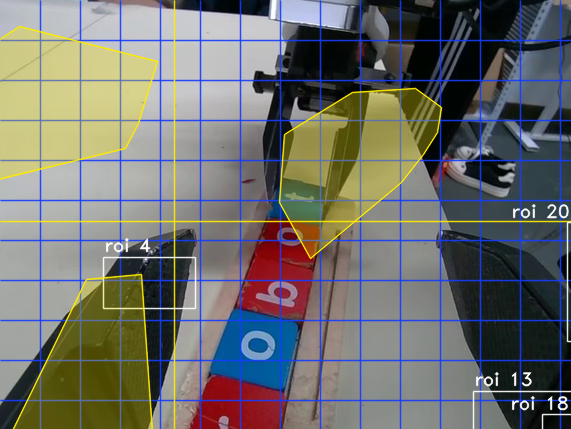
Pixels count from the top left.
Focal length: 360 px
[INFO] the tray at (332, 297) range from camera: 18.1 centimeters
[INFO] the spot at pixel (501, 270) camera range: 7.5 centimeters
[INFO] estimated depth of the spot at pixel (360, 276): 19.6 centimeters
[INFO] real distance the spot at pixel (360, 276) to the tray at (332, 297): 2.5 centimeters
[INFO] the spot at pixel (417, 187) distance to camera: 26.4 centimeters
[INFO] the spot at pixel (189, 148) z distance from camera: 27.4 centimeters
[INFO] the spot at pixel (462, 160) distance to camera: 146.3 centimeters
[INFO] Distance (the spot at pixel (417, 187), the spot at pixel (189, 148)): 17.5 centimeters
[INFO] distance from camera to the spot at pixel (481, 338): 8.1 centimeters
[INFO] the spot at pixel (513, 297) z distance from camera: 7.1 centimeters
